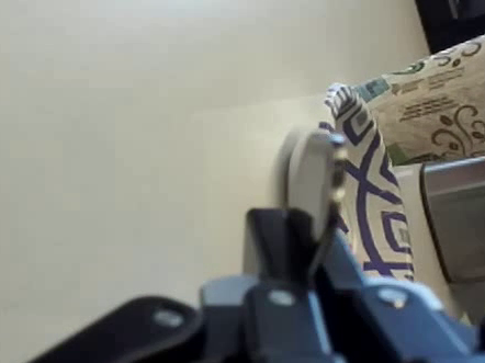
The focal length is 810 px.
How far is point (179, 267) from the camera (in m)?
0.319
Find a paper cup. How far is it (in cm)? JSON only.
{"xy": [447, 105], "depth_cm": 51.7}
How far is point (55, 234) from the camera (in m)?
0.252
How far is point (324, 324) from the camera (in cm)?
13.6
